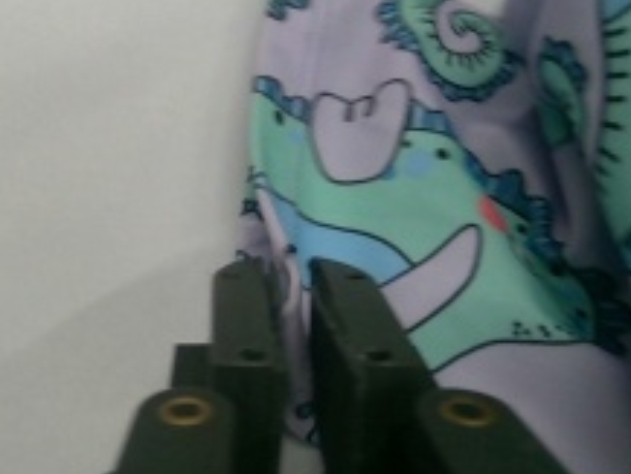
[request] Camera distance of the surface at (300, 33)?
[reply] About 5.5 inches
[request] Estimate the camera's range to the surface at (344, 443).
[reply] About 3.0 inches
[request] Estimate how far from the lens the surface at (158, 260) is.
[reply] About 4.7 inches
